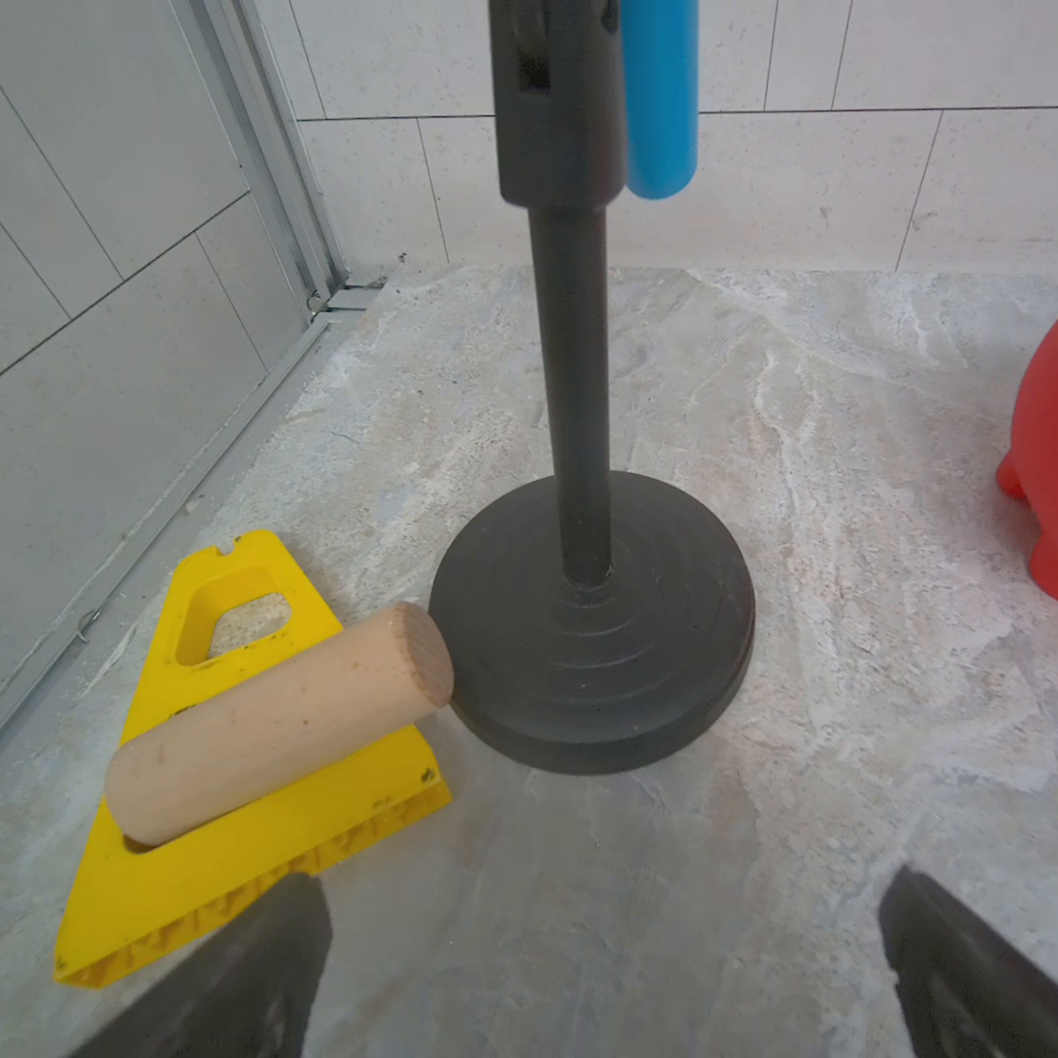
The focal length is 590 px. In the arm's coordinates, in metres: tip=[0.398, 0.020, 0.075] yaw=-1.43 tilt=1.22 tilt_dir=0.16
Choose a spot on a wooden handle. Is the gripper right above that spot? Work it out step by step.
Wooden handle: at (279, 724)
Where the gripper would land: (619, 974)
Gap right in the picture ≈ -0.083 m
Gap up in the picture ≈ 0.045 m
Picture right, in the arm's axes = (cos(yaw), sin(yaw)) = (cos(-1.43), sin(-1.43)) = (0.140, -0.990)
Picture up, in the arm's axes = (-sin(yaw), cos(yaw)) = (0.990, 0.140)
Move = gap right × picture right + gap up × picture up = -0.083 × (0.140, -0.990) + 0.045 × (0.990, 0.140) = (0.033, 0.088) m
New position = tip + move = (0.398, 0.020) + (0.033, 0.088) = (0.431, 0.108) m
Length of the move = √(0.033² + 0.088²) = 0.094 m
Lined up (within 0.02 m)? 0.094 ≥ 0.02, so no
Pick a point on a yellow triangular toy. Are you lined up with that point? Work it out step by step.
Yellow triangular toy: at (244, 844)
Where the gripper would land: (619, 974)
Gap right in the picture ≈ -0.095 m
Gap up in the picture ≈ 0.025 m
Picture right, in the arm's axes = (cos(yaw), sin(yaw)) = (cos(-1.43), sin(-1.43)) = (0.140, -0.990)
Picture up, in the arm's axes = (-sin(yaw), cos(yaw)) = (0.990, 0.140)
Move = gap right × picture right + gap up × picture up = -0.095 × (0.140, -0.990) + 0.025 × (0.990, 0.140) = (0.011, 0.098) m
New position = tip + move = (0.398, 0.020) + (0.011, 0.098) = (0.409, 0.118) m
Length of the move = √(0.011² + 0.098²) = 0.099 m
Lined up (within 0.02 m)? 0.099 ≥ 0.02, so no
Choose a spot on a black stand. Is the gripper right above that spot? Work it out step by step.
Black stand: at (610, 678)
Where the gripper would land: (619, 974)
Gap right in the picture ≈ -0.001 m
Gap up in the picture ≈ 0.066 m
Picture right, in the arm's axes = (cos(yaw), sin(yaw)) = (cos(-1.43), sin(-1.43)) = (0.140, -0.990)
Picture up, in the arm's axes = (-sin(yaw), cos(yaw)) = (0.990, 0.140)
Move = gap right × picture right + gap up × picture up = -0.001 × (0.140, -0.990) + 0.066 × (0.990, 0.140) = (0.065, 0.010) m
New position = tip + move = (0.398, 0.020) + (0.065, 0.010) = (0.463, 0.030) m
Length of the move = √(0.065² + 0.010²) = 0.066 m
Lined up (within 0.02 m)? 0.066 ≥ 0.02, so no
